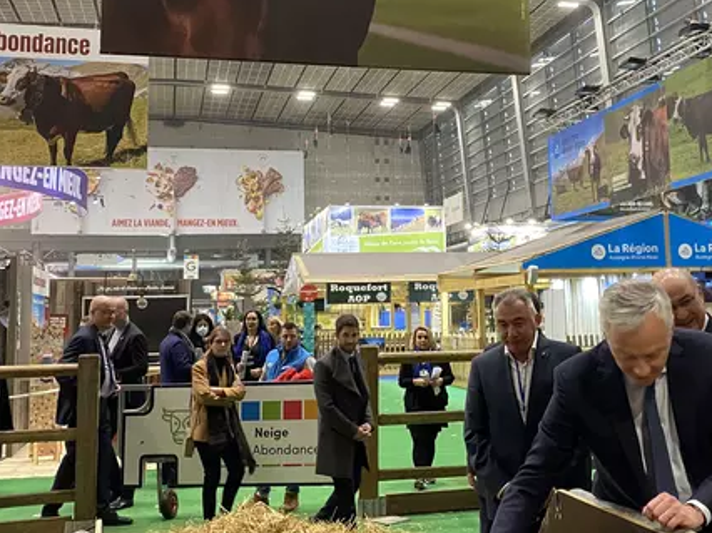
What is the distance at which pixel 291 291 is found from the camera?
24201 millimetres

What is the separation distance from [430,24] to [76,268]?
38703 mm

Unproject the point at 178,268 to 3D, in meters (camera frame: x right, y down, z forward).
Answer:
(-7.55, 0.03, 39.96)

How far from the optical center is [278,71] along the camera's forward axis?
3006 cm

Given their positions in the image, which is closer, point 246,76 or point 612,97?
point 612,97

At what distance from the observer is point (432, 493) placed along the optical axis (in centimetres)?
769

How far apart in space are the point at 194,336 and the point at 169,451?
5.87m

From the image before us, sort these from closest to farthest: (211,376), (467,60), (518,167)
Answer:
1. (467,60)
2. (211,376)
3. (518,167)

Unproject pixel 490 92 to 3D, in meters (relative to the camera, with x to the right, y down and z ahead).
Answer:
(4.57, -5.91, 30.58)

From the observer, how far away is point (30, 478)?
10.4 metres

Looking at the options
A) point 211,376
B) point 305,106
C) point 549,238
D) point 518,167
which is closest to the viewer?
point 211,376

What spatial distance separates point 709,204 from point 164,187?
79.0ft

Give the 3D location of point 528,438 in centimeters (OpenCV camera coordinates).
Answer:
(78, 77, 413)

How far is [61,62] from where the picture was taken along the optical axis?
382 inches

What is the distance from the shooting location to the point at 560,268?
1018cm

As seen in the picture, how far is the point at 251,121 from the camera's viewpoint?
37836 mm

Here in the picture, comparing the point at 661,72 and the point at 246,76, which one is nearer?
the point at 661,72

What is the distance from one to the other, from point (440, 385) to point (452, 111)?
87.0 ft

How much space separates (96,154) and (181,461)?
3.44 m

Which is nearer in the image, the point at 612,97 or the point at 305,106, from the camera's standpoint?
the point at 612,97

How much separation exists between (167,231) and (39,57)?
88.1 feet

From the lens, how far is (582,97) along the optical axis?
17.7m

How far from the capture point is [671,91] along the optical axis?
1236 cm
